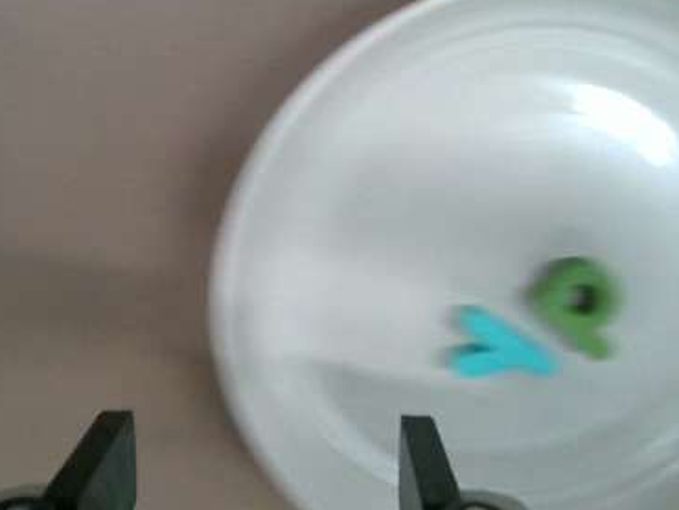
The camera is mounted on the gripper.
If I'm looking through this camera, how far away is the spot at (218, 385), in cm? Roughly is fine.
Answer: Depth: 25 centimeters.
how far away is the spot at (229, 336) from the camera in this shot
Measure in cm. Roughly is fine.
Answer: Estimated at 22 centimeters.
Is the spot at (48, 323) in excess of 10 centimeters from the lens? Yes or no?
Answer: yes
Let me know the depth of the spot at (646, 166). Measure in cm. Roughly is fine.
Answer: 23 centimeters or so.
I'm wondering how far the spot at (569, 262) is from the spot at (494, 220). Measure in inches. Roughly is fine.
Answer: Just about 1 inch.
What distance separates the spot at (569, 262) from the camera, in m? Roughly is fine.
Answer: Maybe 0.23 meters.
